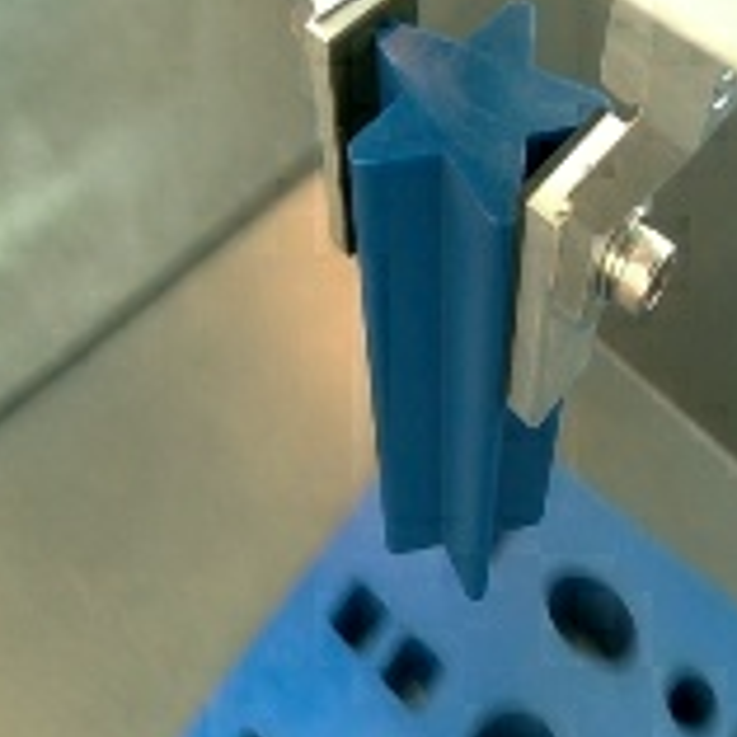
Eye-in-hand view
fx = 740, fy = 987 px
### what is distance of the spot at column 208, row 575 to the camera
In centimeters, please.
Close to 42.2 centimeters.

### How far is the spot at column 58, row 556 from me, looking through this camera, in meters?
About 0.438 meters.

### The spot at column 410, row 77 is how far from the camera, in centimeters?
Somewhere near 12.6 centimeters.

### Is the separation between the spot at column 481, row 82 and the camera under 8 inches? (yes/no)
Yes

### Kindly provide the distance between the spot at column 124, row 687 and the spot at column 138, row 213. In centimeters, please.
About 26.9 centimeters.

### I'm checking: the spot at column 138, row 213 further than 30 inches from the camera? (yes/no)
No

